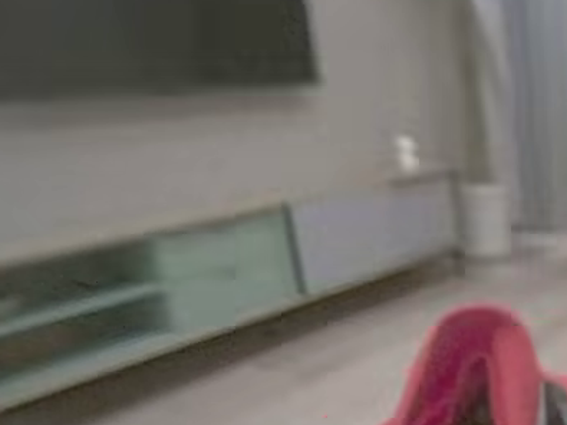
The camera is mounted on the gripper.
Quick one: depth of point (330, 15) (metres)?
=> Approximately 3.15 m.
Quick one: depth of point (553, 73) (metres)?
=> Approximately 3.77 m.
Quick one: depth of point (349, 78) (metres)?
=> Approximately 3.21 m.
